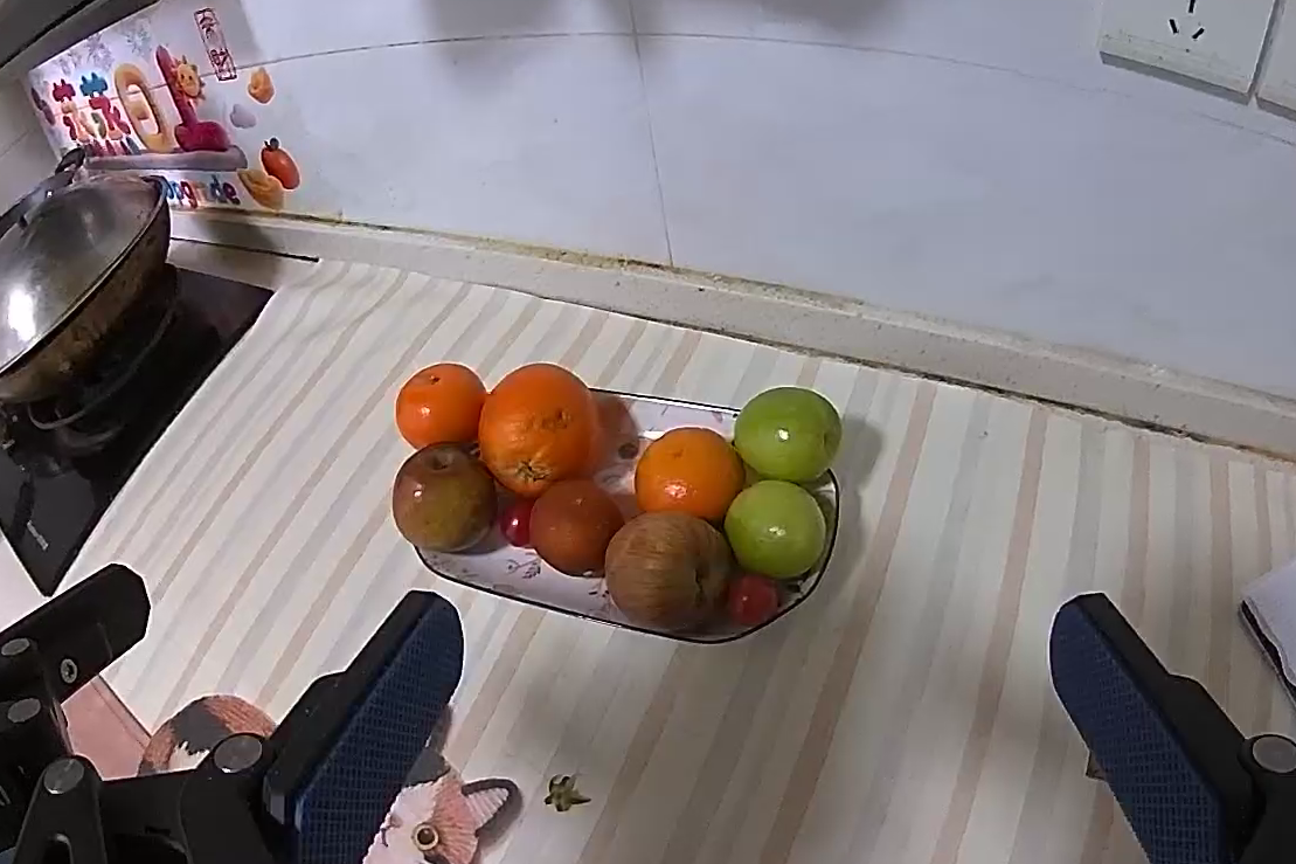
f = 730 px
What does the green apple located at (788, 429) measure across (centimetres)?

5.9 centimetres

How far into the scene is the green apple located at (788, 429), counting from the camera (centimetres)?

39.7 centimetres

